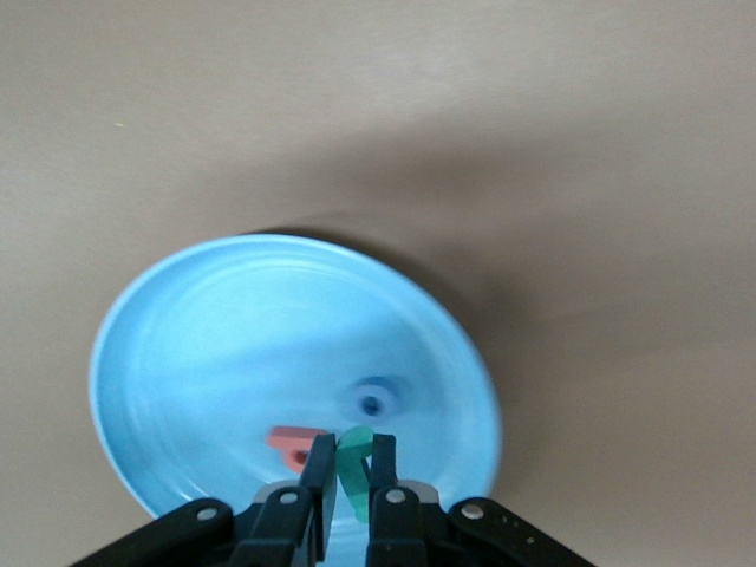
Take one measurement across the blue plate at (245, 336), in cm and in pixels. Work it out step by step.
True size ≈ 18.3 cm
Opposite edges: (90, 378), (484, 365)
Apparent size = √((484 - 90)² + (378 - 365)²) = 394 px
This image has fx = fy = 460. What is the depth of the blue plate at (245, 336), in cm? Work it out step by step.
Distance = focal length · true size / apparent size = 460 · 18.3 / 394 = 21.4 cm
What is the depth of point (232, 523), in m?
0.112
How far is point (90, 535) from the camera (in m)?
0.290
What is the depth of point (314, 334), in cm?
21.8
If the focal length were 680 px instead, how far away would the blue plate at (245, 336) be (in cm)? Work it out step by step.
Distance = focal length · true size / apparent size = 680 · 18.3 / 394 = 31.6 cm
